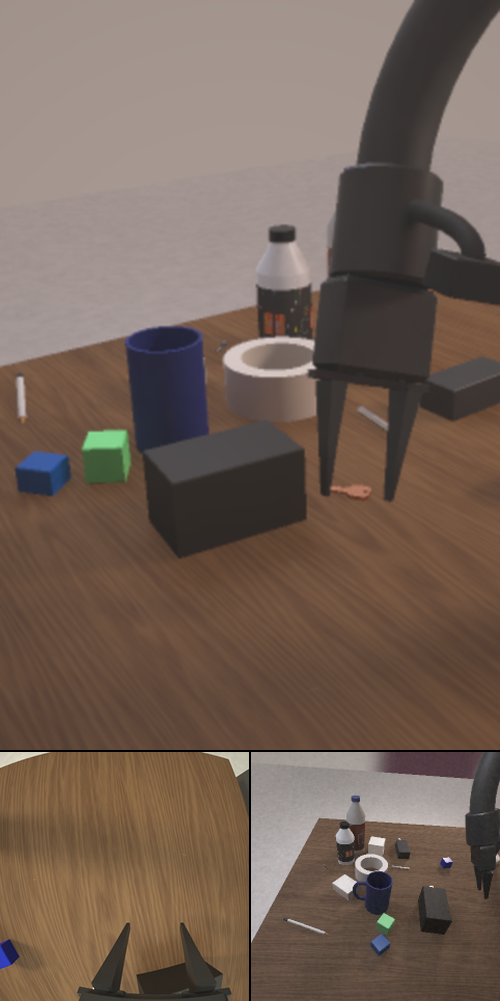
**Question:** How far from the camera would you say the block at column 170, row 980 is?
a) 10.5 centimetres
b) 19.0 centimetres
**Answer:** b

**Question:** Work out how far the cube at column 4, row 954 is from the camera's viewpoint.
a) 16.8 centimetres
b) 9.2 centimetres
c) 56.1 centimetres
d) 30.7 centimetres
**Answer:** a

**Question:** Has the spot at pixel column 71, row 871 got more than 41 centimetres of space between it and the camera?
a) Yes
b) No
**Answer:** b

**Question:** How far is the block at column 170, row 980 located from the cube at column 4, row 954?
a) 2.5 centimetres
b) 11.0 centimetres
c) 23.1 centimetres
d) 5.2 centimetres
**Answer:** c

